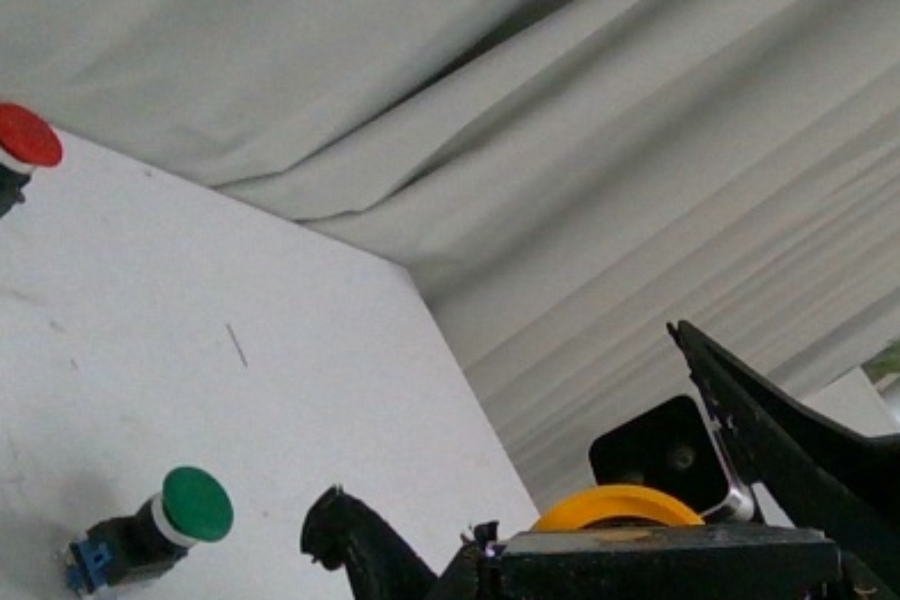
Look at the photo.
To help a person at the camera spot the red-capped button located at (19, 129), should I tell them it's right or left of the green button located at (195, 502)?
Left.
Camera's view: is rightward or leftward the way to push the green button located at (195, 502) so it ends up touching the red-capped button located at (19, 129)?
Leftward.
